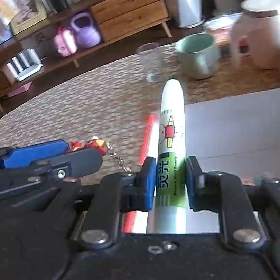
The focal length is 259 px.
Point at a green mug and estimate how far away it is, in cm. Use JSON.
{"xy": [199, 55], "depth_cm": 49.3}
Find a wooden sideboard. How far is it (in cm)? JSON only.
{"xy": [39, 49], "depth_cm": 188.4}
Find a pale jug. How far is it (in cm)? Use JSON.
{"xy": [262, 36], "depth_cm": 45.7}
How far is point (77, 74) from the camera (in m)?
1.888
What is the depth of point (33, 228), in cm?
5.4
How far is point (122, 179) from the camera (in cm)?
9.3
